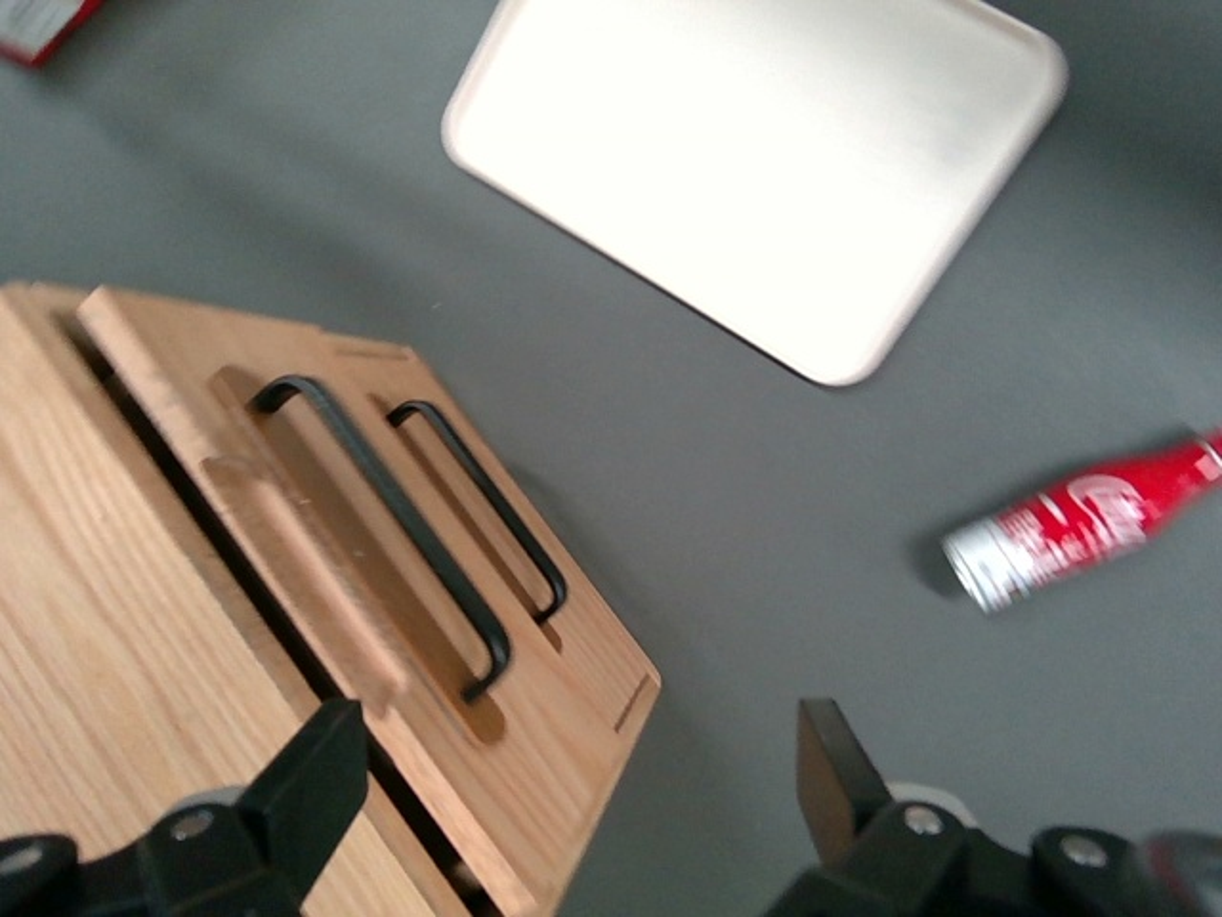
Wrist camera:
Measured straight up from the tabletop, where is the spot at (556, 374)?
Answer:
It's 0.000 m up.
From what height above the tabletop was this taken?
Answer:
The camera is at 0.557 m.
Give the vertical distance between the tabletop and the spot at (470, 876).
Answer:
Its height is 0.314 m.
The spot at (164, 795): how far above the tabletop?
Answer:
Its height is 0.340 m.
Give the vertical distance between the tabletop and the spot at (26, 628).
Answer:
Its height is 0.339 m.
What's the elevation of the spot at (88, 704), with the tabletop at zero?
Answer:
It's 0.338 m up.
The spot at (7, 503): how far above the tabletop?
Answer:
Its height is 0.339 m.
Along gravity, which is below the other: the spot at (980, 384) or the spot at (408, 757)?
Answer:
It's the spot at (980, 384).
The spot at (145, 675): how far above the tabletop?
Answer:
It's 0.338 m up.
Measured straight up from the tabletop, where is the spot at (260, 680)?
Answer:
Its height is 0.337 m.
